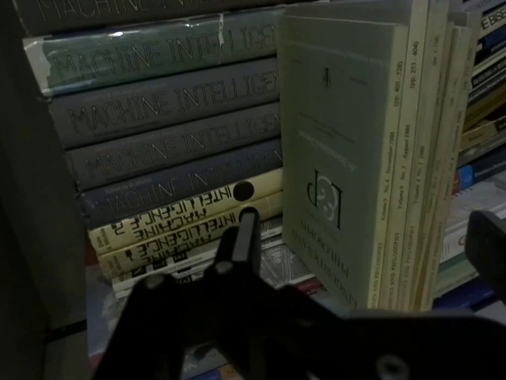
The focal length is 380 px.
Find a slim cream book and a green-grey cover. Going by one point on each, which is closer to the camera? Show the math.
Slim cream book: at (152, 250), depth ≈ 38.3 cm
Green-grey cover: at (93, 59), depth ≈ 29.1 cm
Depths: 29.1 < 38.3
Answer: green-grey cover
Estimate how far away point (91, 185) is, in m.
0.34
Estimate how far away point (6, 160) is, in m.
0.44
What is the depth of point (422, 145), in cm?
23.9
